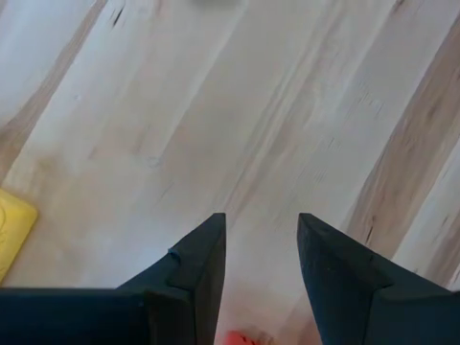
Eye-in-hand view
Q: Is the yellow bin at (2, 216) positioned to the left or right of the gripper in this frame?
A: left
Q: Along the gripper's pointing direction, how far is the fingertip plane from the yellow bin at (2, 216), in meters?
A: 0.048
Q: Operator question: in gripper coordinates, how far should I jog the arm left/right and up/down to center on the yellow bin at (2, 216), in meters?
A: left: 0.135 and down: 0.020
